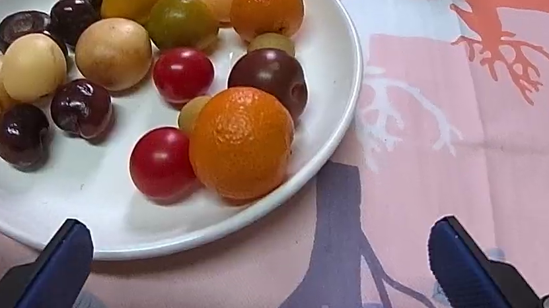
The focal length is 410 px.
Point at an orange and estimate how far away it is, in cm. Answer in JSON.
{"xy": [244, 132], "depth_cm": 15.5}
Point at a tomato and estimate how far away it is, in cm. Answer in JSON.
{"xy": [160, 165], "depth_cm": 17.1}
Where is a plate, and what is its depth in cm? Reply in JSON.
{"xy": [82, 183], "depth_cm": 18.8}
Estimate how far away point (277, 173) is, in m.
0.16
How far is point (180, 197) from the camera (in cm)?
18.7
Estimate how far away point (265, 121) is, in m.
0.16
